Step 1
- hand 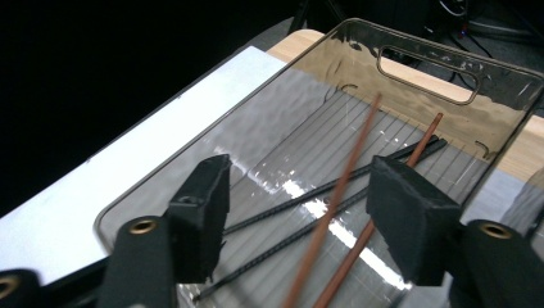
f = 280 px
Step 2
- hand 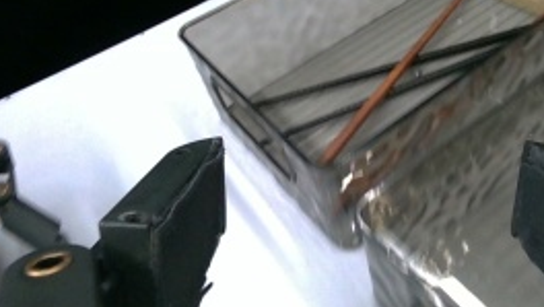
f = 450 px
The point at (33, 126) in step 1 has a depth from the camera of 0.54 m.
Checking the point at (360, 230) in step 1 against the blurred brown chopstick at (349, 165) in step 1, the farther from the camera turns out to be the blurred brown chopstick at (349, 165) in step 1.
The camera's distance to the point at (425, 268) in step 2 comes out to 0.15 m.
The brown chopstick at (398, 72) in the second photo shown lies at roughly 0.31 m from the camera.
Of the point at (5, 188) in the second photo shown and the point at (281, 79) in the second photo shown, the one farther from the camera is the point at (281, 79) in the second photo shown.
